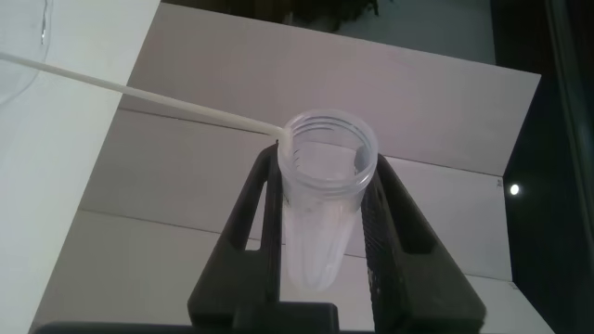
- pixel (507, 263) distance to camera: 103.7 centimeters
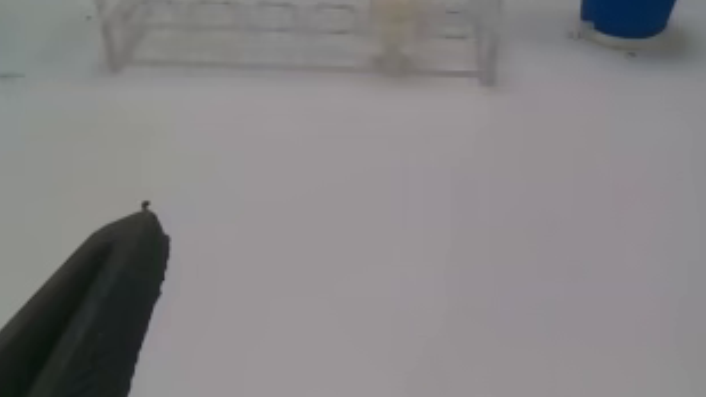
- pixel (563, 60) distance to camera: 48.6 centimeters
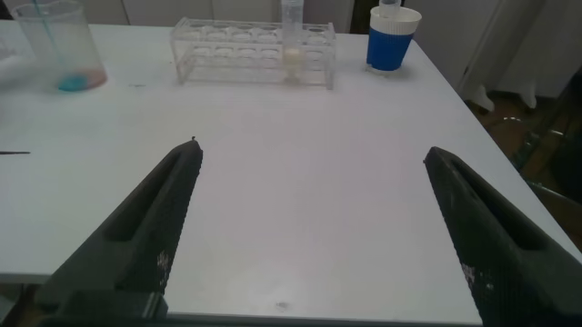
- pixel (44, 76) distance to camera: 46.5 centimeters
